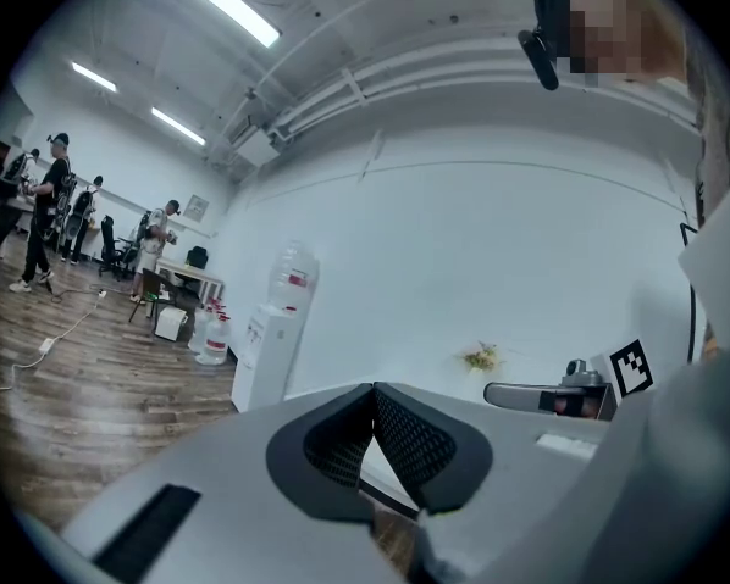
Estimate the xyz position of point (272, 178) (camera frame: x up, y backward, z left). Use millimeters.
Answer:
(1882, -2619, 1547)

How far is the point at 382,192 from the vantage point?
4.181 ft

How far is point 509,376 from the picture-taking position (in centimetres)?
64.3

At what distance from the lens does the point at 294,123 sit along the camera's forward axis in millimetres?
1664

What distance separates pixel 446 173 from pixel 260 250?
2.108 m

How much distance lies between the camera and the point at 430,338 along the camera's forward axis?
0.877 meters

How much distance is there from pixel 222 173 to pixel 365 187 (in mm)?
4626

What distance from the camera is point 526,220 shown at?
0.727 metres

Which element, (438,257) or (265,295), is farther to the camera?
(265,295)

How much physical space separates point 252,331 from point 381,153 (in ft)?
5.913

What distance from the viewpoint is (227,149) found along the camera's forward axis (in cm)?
272.8

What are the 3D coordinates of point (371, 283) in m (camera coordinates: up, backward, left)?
(0.053, -1.132, -0.041)

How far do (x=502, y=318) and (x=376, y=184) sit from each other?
1268mm

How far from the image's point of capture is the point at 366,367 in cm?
101.4

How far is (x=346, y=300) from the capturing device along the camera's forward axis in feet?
3.941

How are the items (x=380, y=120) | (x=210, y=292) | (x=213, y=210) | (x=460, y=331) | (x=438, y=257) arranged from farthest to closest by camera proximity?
1. (x=213, y=210)
2. (x=210, y=292)
3. (x=380, y=120)
4. (x=438, y=257)
5. (x=460, y=331)

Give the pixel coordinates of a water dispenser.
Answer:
(267,341)

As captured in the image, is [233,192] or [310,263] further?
[233,192]
